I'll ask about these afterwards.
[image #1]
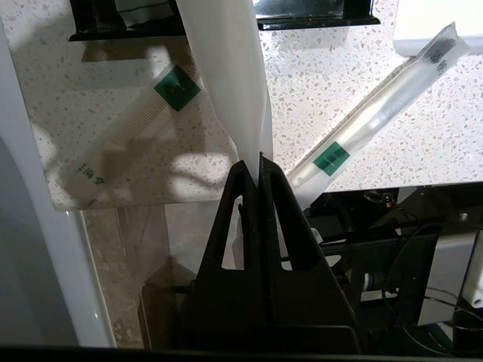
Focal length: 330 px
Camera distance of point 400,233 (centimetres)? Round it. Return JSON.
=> {"answer_cm": 41}
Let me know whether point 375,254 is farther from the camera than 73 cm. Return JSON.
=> {"answer": false}
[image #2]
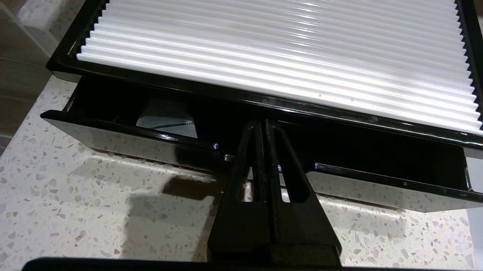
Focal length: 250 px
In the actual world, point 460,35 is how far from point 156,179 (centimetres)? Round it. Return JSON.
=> {"answer_cm": 19}
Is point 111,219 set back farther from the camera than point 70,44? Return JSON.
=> {"answer": true}
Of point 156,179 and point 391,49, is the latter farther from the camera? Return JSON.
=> {"answer": false}
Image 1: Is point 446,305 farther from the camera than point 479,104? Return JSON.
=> {"answer": true}
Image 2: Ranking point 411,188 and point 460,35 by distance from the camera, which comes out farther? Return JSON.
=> {"answer": "point 460,35"}
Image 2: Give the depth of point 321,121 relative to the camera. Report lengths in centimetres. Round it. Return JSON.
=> {"answer_cm": 11}
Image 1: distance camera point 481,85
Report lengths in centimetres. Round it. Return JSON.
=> {"answer_cm": 31}
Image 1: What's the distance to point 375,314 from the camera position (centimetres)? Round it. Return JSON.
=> {"answer_cm": 45}
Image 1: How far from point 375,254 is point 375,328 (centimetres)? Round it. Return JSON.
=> {"answer_cm": 13}
